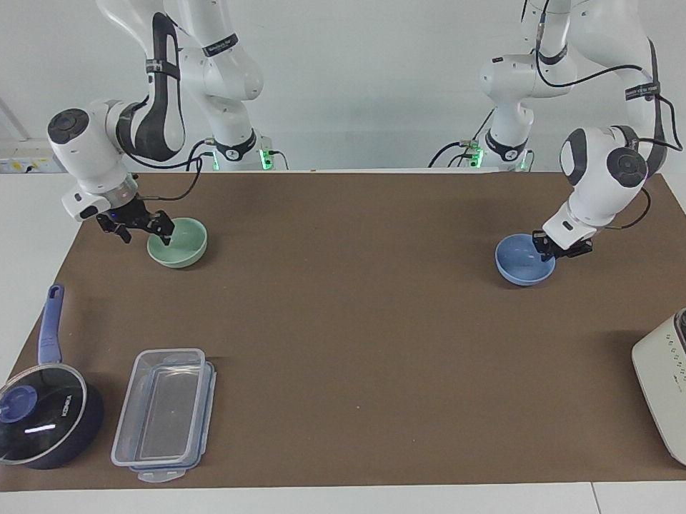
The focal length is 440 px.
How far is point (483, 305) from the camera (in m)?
1.009
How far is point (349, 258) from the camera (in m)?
1.074
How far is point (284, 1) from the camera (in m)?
1.455
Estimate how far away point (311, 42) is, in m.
1.564
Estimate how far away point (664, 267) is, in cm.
107.9
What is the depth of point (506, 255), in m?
1.071
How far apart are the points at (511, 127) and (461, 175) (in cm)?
19.3
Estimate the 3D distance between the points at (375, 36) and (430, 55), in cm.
21.7
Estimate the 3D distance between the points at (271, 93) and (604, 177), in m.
1.377
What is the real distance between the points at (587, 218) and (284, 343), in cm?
65.3
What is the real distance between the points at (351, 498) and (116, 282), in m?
0.713
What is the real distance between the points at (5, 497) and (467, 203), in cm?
114.1
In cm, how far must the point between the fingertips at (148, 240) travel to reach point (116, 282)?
12.2
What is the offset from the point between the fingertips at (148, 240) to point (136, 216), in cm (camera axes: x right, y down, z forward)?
3.5, -4.6, -11.5
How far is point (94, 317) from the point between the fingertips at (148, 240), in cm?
20.0
